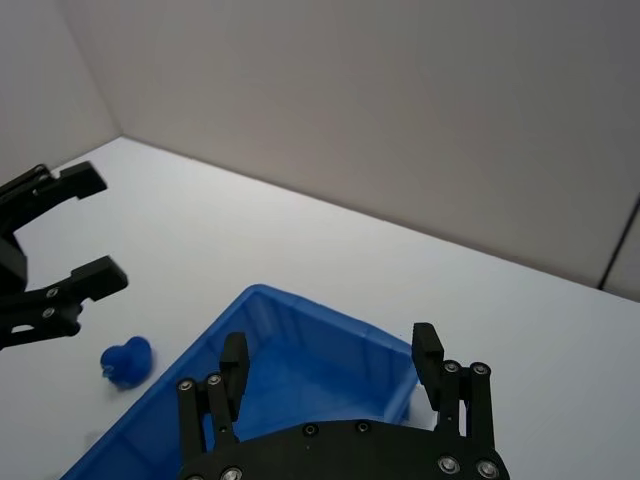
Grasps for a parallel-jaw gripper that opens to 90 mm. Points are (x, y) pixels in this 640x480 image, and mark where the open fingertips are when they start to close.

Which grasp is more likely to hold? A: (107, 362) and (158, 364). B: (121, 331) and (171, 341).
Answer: A

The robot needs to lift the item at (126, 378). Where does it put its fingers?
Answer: [[108, 394], [147, 333]]

